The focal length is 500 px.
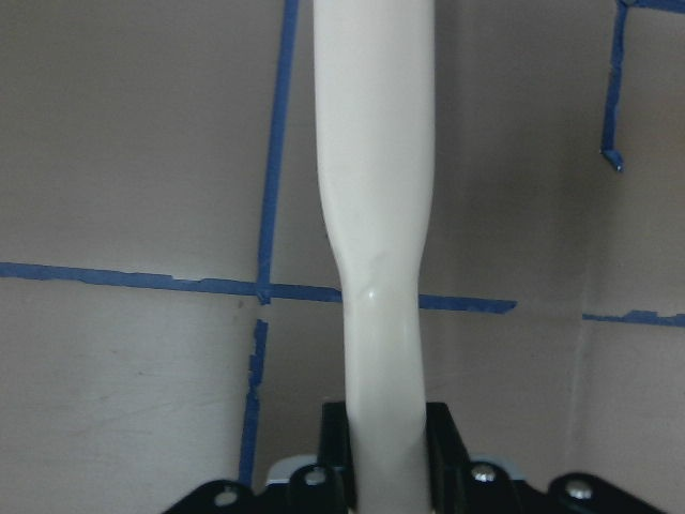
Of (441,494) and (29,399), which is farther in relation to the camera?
(29,399)

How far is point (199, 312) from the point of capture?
349 mm

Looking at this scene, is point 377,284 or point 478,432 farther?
point 478,432

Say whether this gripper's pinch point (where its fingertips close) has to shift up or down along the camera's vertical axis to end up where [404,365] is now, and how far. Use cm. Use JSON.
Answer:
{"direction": "up", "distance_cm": 2.6}

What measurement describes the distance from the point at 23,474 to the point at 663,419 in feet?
1.54

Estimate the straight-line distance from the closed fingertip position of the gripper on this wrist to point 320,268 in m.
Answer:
0.20

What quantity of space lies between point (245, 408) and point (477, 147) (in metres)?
0.25

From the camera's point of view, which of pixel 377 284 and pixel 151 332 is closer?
pixel 377 284

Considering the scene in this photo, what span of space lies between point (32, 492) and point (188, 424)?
11.6 centimetres

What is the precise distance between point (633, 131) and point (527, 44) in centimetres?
10.3

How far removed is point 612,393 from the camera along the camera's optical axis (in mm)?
376

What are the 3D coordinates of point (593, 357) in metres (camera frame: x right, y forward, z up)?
(0.187, 0.374, -0.074)

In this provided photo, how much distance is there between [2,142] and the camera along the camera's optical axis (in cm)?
33.6

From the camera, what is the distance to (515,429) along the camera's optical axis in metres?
0.37

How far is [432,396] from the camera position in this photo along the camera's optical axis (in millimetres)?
365

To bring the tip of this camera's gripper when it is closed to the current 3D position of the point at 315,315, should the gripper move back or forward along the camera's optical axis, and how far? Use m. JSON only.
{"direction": "forward", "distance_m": 0.196}

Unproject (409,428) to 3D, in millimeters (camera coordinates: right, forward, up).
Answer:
(18, 142, -49)

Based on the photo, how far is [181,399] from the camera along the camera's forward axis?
0.35m

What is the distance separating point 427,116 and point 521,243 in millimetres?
236

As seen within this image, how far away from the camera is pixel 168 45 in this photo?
0.34 metres

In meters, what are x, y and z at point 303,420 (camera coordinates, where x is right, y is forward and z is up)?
(-0.030, 0.357, -0.116)

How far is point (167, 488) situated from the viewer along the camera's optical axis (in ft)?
1.15

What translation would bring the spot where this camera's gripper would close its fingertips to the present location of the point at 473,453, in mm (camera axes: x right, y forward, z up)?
(83, 208, -87)

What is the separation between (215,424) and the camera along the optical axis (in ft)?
1.15
